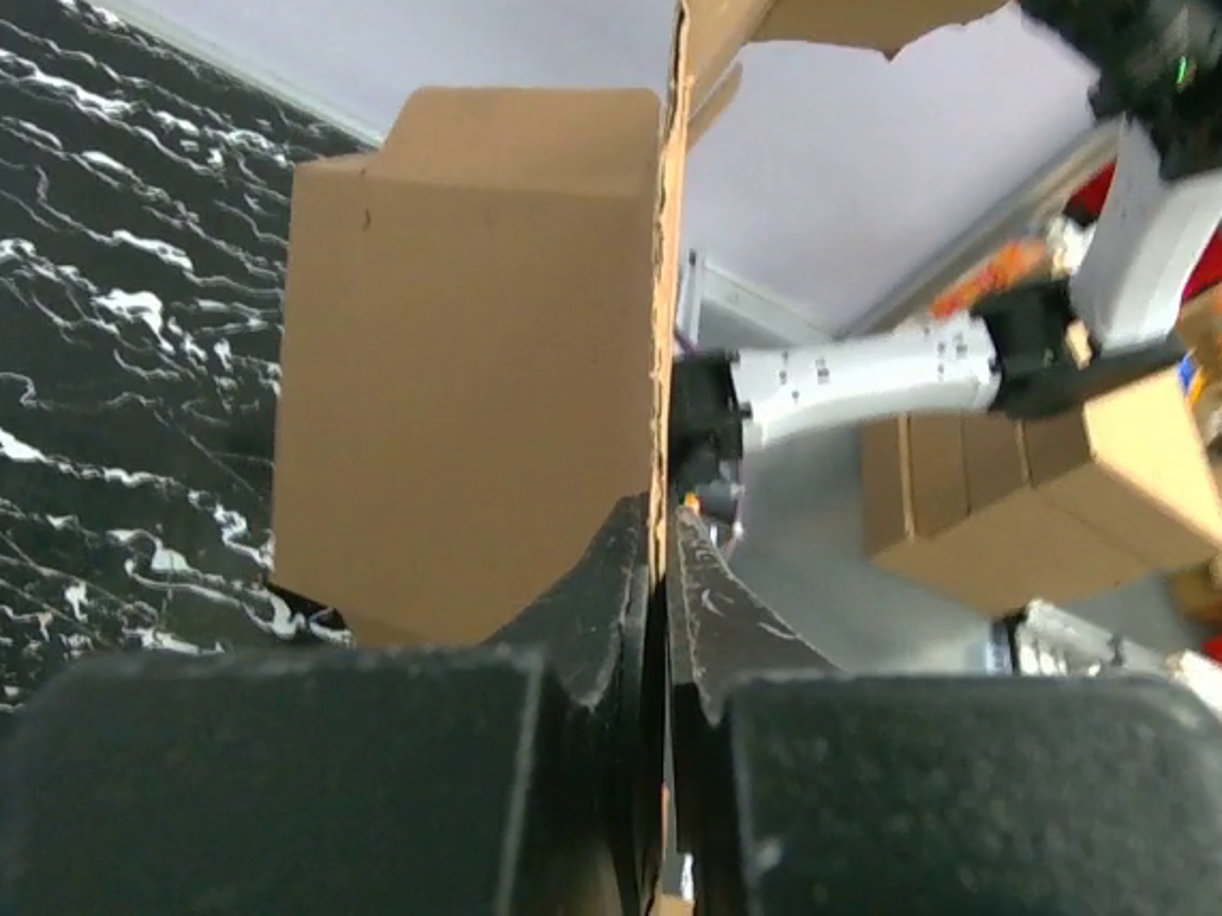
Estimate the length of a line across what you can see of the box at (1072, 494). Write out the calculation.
Real size ≈ 30.7 cm
Endpoints: (864, 530), (1208, 472)
Size in the image = √((1208 - 864)² + (530 - 472)²) = 349 px
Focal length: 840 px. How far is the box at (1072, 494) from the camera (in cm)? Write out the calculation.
Distance = focal length × real size / size in the image = 840 × 30.7 / 349 = 73.9 cm
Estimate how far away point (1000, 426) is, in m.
0.740
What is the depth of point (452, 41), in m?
0.744
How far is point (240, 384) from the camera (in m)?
0.582
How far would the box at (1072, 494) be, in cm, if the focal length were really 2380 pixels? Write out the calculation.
Distance = focal length × real size / size in the image = 2380 × 30.7 / 349 = 209.4 cm
